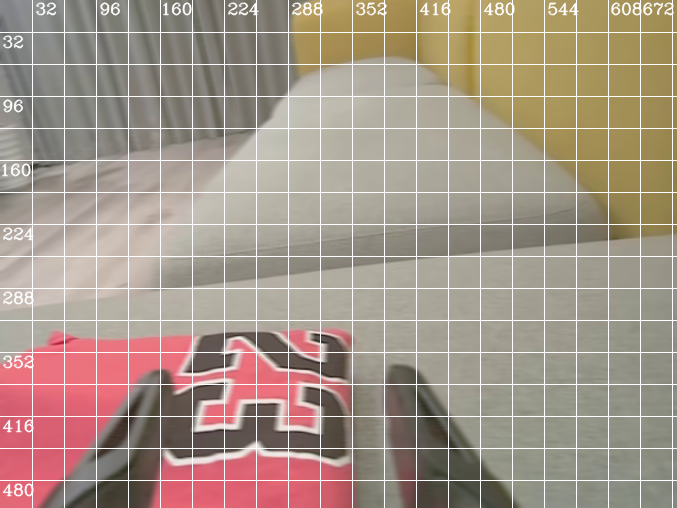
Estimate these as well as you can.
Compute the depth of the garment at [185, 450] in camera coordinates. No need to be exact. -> 19 cm
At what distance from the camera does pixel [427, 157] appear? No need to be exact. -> 79 cm
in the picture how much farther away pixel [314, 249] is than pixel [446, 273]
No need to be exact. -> 23 cm
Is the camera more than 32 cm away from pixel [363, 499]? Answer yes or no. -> no
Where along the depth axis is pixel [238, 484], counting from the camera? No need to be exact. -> 17 cm
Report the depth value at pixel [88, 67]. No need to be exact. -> 357 cm
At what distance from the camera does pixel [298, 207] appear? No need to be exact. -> 68 cm
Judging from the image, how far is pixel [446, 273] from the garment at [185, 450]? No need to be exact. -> 26 cm
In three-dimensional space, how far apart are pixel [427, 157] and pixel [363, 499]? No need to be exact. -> 64 cm
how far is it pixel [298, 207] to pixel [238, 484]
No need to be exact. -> 53 cm
